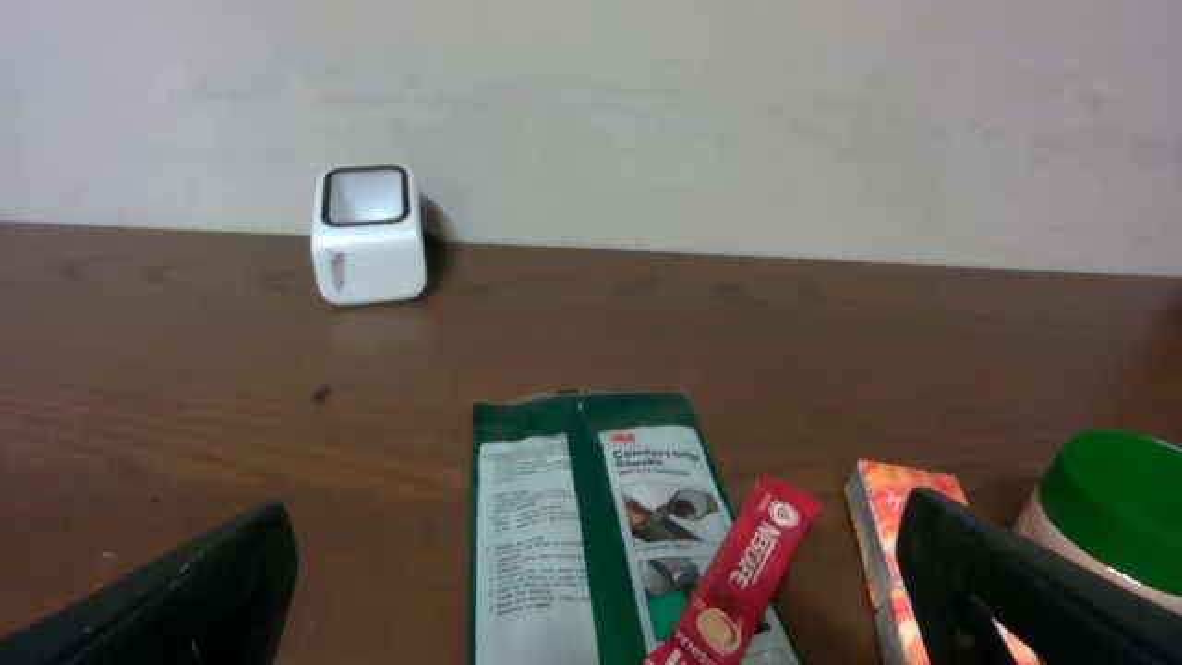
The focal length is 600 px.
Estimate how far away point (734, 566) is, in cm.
26.7
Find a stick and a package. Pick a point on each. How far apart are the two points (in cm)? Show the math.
Stick: at (741, 577), depth: about 26.3 cm
Package: at (591, 536), depth: about 28.6 cm
Gap across the image: about 6.6 cm
Depth gap = 28.6 - 26.3 = 2.3 cm
Distance = sqrt(gap across the image^2 + depth gap^2) = sqrt(6.6^2 + 2.3^2) = 7.0 cm
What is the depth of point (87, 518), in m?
0.308
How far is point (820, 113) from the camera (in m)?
0.531
